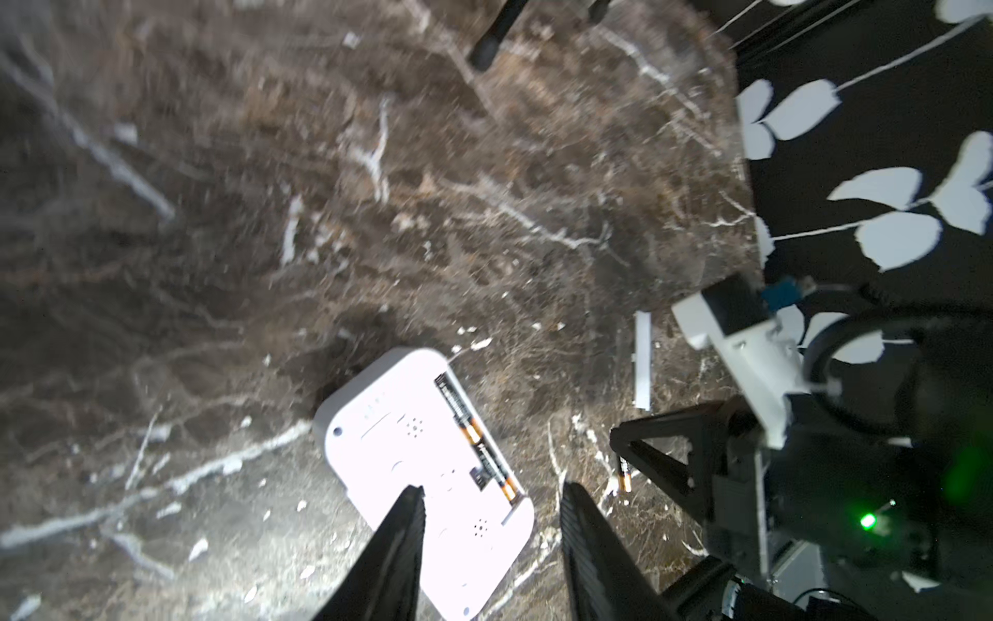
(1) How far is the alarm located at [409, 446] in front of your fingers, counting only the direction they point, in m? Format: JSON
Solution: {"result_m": 0.07}
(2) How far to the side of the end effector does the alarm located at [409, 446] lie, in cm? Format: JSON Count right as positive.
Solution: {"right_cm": -4}
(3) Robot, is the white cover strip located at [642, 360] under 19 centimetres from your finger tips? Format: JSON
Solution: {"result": false}
